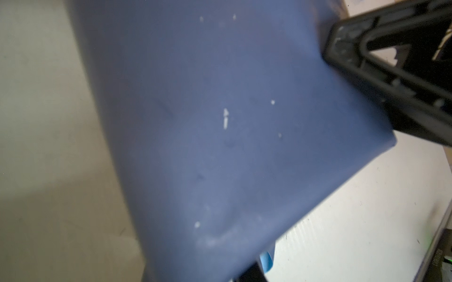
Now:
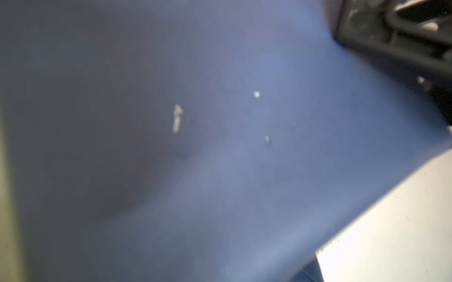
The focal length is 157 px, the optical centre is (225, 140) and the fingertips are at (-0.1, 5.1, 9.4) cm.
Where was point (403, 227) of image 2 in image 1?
[357, 210]
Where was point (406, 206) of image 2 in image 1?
[361, 193]
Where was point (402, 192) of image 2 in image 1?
[359, 182]
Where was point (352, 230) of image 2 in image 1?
[319, 211]
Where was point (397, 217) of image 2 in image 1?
[353, 201]
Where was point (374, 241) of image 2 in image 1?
[334, 220]
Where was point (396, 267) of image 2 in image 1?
[348, 240]
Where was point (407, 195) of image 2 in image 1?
[363, 184]
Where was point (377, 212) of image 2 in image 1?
[339, 197]
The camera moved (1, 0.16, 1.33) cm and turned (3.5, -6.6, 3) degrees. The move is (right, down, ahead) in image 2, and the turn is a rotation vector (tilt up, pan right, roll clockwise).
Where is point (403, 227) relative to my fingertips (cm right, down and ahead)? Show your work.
Match in image 1: (357, 210)
Lens distortion: small
Corrected for the turn = (357, 210) rotated by (-3.5, 6.6, -3) degrees = (401, 222)
Disparity in y = 222 − 227 = -5 px, too small to triangulate
Estimated depth ≈ 15.6 cm
Right of the camera ≈ 17.8 cm
Down from the camera ≈ 8.1 cm
From the fingertips = (right, down, depth) − fingertips = (17.8, 8.1, 15.6) − (-0.1, 5.1, 9.4) = (17.9, 3.0, 6.2) cm
Would closing now pinch that exact spot? no
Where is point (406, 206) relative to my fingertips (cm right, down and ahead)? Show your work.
Match in image 1: (361, 193)
Lens distortion: small
Corrected for the turn = (361, 193) rotated by (-3.5, 6.6, -3) degrees = (404, 202)
Disparity in y = 202 − 206 = -4 px, too small to triangulate
Estimated depth ≈ 16.5 cm
Right of the camera ≈ 19.1 cm
Down from the camera ≈ 6.5 cm
From the fingertips = (right, down, depth) − fingertips = (19.1, 6.5, 16.5) − (-0.1, 5.1, 9.4) = (19.2, 1.4, 7.1) cm
Would closing now pinch that exact spot? no
